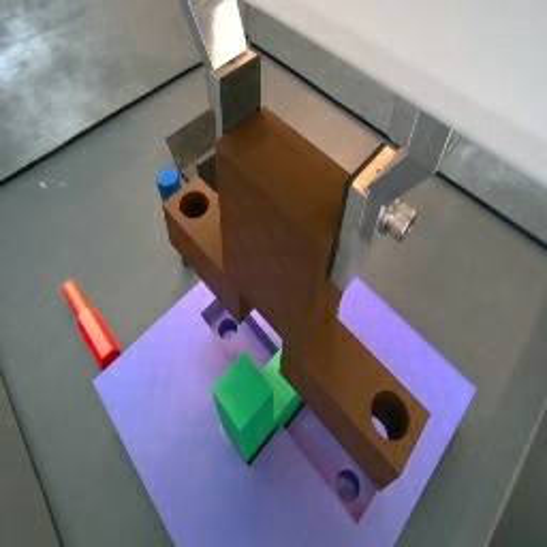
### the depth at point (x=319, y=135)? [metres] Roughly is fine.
0.52 metres

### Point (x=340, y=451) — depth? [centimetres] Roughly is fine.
28 centimetres

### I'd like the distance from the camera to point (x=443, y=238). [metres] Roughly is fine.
0.42 metres

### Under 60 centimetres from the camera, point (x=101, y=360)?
Yes

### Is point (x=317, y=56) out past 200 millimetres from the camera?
Yes

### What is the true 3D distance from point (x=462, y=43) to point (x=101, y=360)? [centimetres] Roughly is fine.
36 centimetres

